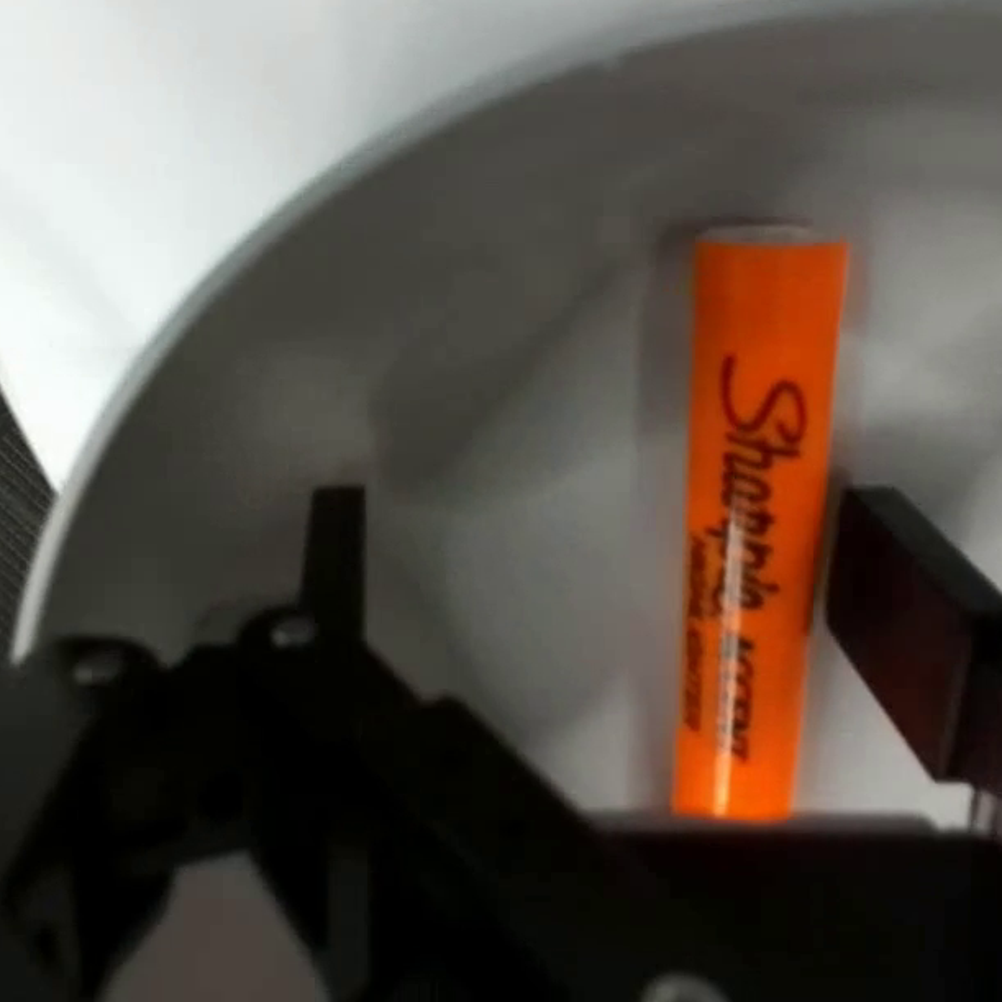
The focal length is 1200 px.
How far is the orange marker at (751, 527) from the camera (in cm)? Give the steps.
True size ≈ 1.8 cm
Edge pixels: (687, 524), (824, 532)
Size in the image = sqrt((824 - 687)^2 + (532 - 524)^2) = 137 px
Depth = focal length * true size / size in the image = 1200 * 1.8 / 137 = 15.8 cm
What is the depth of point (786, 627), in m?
0.167
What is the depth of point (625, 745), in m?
0.189
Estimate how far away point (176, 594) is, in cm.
13.4
